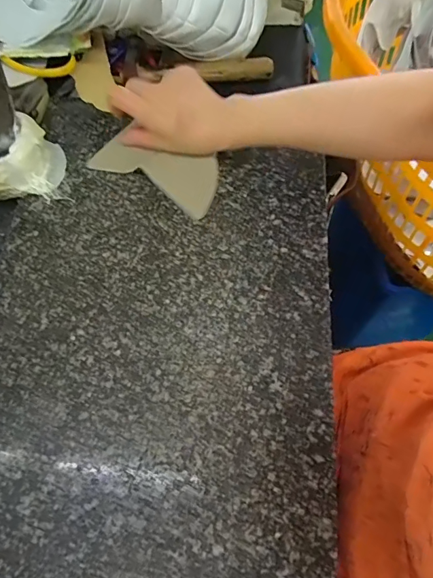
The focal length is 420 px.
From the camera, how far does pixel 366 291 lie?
0.917m

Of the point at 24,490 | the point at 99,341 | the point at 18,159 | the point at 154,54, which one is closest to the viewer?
the point at 24,490

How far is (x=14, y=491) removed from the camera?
341 millimetres

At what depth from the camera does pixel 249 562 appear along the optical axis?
0.320 metres

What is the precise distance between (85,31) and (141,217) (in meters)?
0.262

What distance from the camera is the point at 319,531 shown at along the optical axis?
0.329 m

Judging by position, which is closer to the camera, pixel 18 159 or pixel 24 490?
pixel 24 490

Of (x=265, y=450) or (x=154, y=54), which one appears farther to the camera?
(x=154, y=54)

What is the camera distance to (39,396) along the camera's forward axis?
375mm

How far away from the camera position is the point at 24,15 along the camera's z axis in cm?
49.7

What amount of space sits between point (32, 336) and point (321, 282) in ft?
0.956

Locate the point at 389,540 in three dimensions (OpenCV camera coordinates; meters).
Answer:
(0.156, 0.226, 0.374)

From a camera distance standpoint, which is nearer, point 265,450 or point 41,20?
point 265,450

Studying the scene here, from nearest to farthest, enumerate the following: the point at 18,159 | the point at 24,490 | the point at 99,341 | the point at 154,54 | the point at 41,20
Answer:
the point at 24,490 < the point at 99,341 < the point at 18,159 < the point at 41,20 < the point at 154,54

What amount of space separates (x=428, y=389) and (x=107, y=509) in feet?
1.058

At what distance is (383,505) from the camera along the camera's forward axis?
388 millimetres

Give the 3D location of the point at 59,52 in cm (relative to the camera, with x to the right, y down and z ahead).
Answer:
(-19.4, -29.1, 51.5)

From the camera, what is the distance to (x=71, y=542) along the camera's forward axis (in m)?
0.326

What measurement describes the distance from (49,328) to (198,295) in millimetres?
151

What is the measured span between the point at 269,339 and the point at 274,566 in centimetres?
18.5

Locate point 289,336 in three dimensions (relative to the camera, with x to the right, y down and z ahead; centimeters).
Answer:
(7.0, 4.6, 39.8)

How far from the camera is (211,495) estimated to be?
1.117 feet

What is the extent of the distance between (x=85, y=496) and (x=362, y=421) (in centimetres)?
29.7
